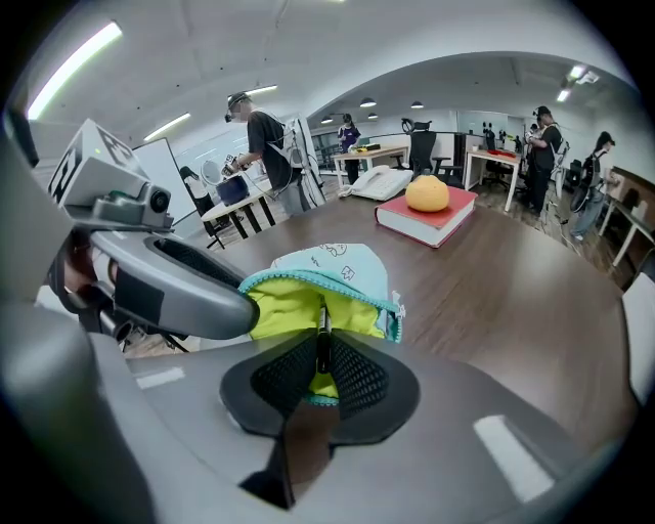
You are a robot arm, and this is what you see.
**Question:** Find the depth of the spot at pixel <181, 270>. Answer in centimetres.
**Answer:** 6.3

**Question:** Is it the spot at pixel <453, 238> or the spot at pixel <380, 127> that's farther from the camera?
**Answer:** spot at pixel <380, 127>

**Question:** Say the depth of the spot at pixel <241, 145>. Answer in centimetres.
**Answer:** 365.9

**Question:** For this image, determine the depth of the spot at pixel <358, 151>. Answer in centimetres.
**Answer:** 235.4

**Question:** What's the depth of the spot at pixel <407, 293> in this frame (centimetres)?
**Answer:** 22.0

